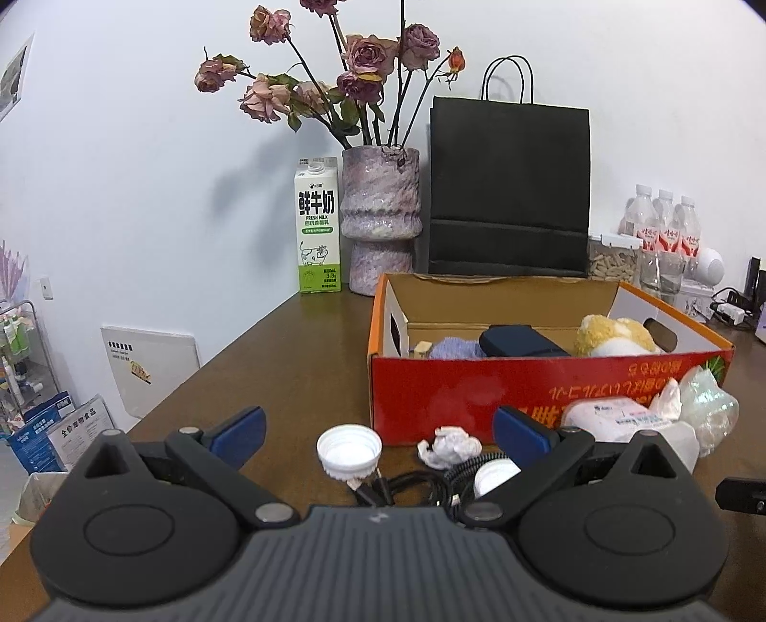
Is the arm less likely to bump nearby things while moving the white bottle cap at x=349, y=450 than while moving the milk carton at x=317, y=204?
yes
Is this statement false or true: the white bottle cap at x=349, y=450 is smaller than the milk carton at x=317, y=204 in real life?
true
